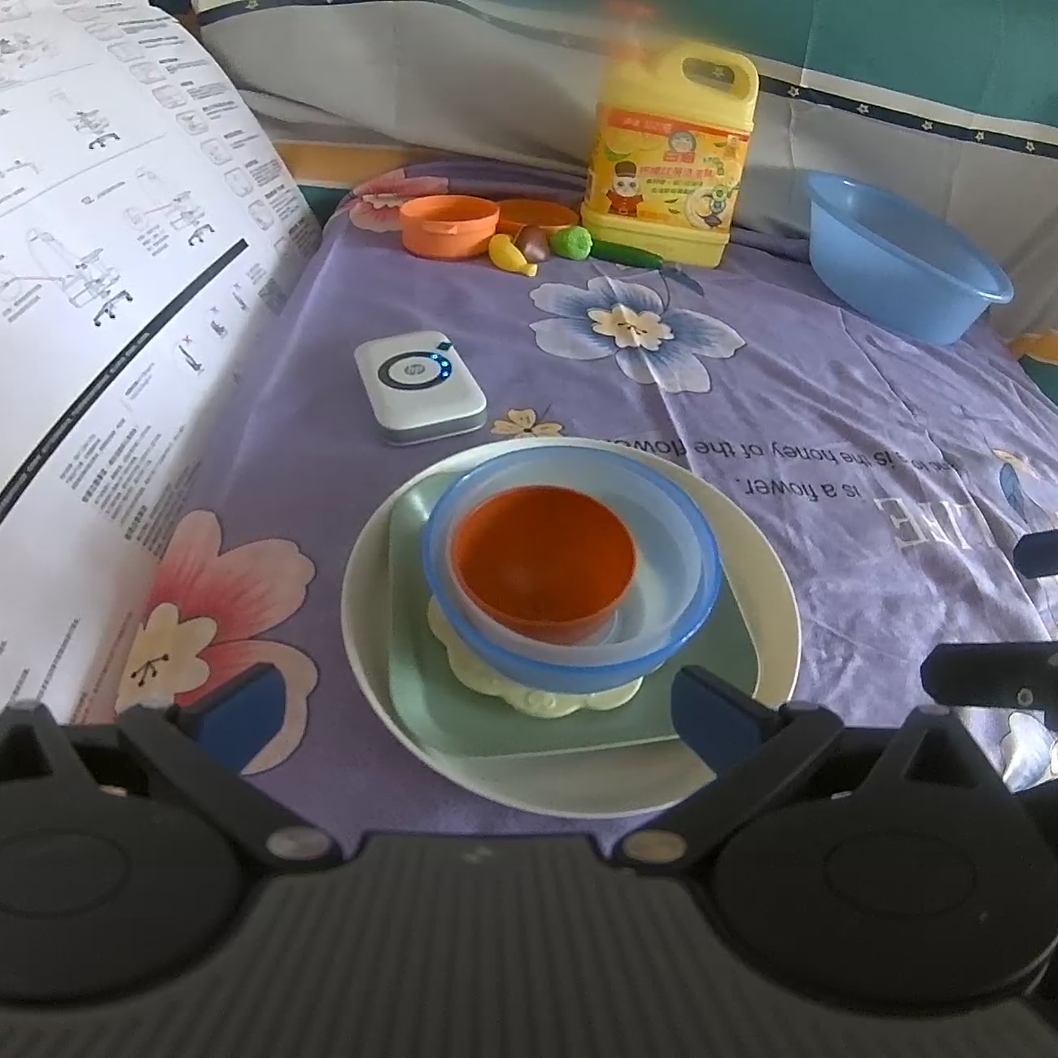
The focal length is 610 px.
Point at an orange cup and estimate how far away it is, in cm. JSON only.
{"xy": [450, 225], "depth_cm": 47.0}
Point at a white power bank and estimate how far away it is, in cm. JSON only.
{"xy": [421, 390], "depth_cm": 33.5}
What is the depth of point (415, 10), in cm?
46.7
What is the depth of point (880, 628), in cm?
24.7
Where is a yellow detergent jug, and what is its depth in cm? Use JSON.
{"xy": [670, 170], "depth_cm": 46.3}
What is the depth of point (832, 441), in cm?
35.0
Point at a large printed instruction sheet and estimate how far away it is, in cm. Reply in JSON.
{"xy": [6, 325], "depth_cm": 24.5}
